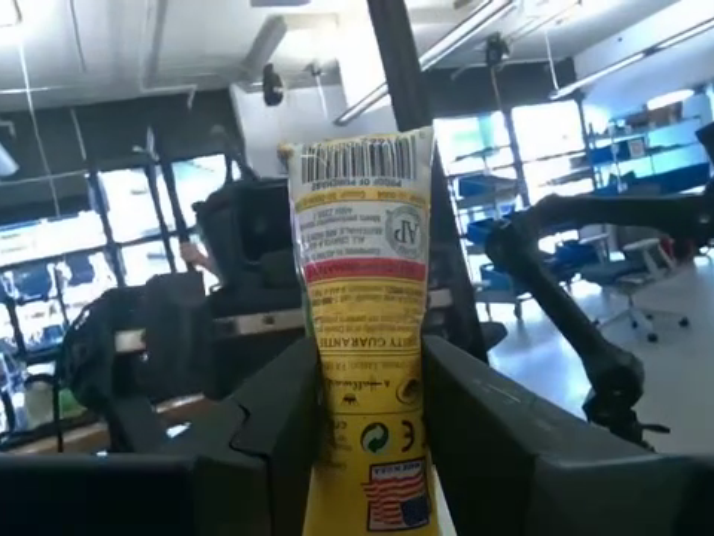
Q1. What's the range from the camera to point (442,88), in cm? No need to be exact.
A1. 507 cm

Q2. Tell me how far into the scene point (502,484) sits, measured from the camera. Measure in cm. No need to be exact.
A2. 7 cm

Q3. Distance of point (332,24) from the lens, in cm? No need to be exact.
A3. 412 cm

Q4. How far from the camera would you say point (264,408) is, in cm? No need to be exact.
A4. 7 cm

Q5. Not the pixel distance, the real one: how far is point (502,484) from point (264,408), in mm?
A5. 35 mm

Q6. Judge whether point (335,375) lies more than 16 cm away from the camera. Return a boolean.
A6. false

